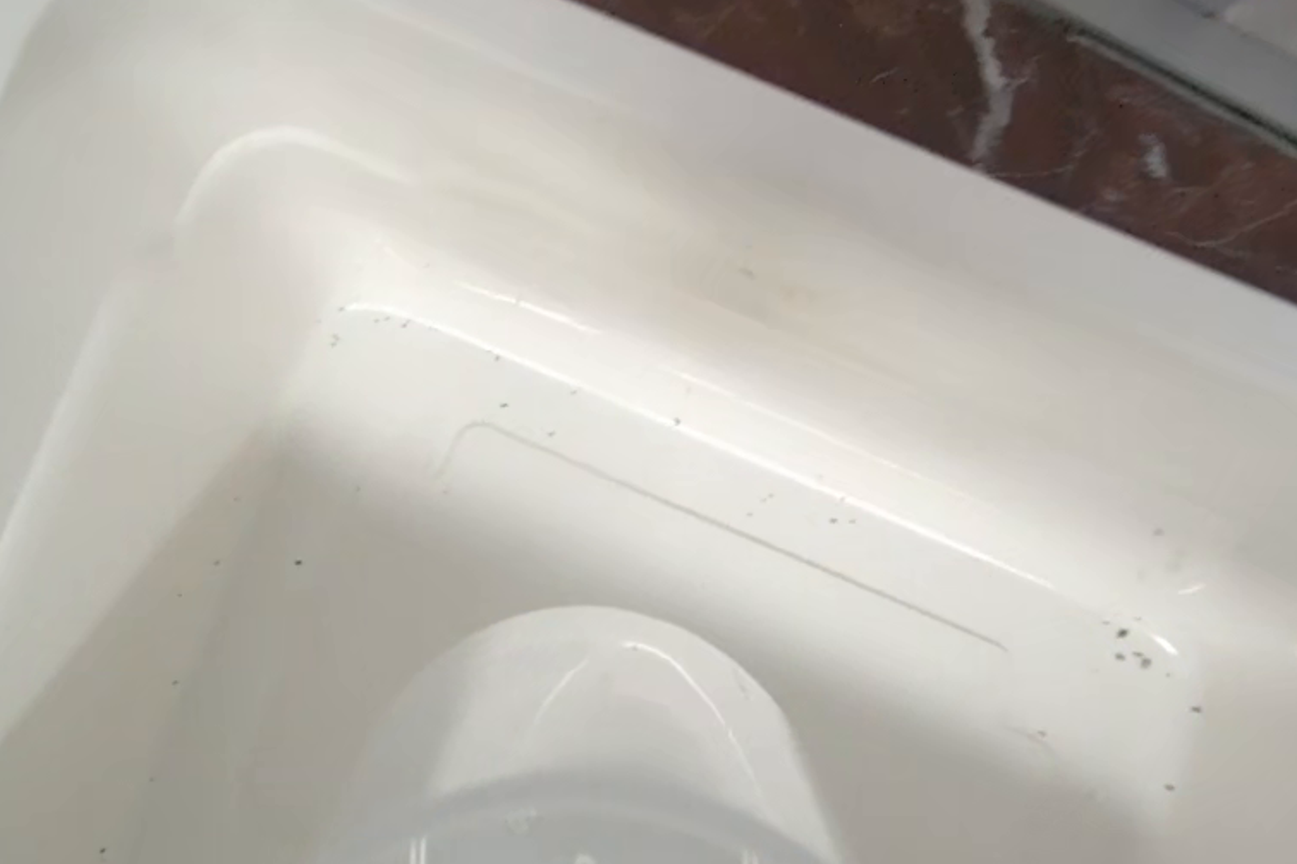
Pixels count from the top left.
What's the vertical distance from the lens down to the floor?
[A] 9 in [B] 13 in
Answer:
B
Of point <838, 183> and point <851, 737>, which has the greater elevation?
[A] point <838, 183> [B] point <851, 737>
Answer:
A
